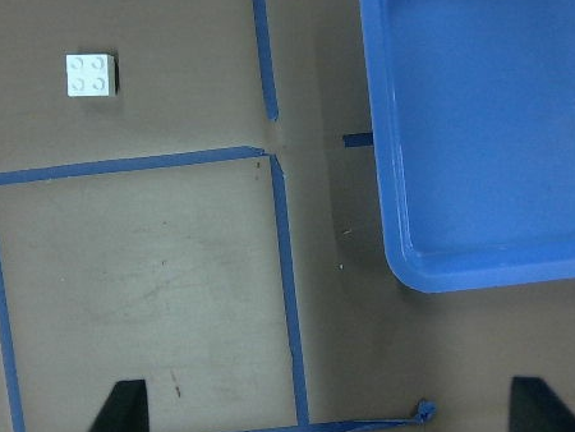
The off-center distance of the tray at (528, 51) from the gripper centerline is 0.181 meters right.
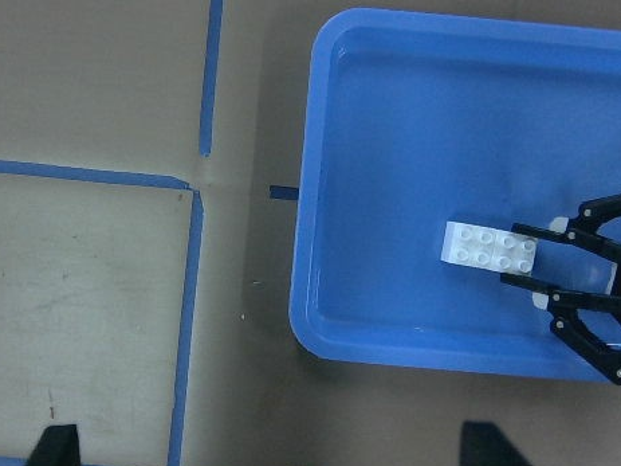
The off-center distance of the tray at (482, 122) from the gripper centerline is 0.193 meters right.
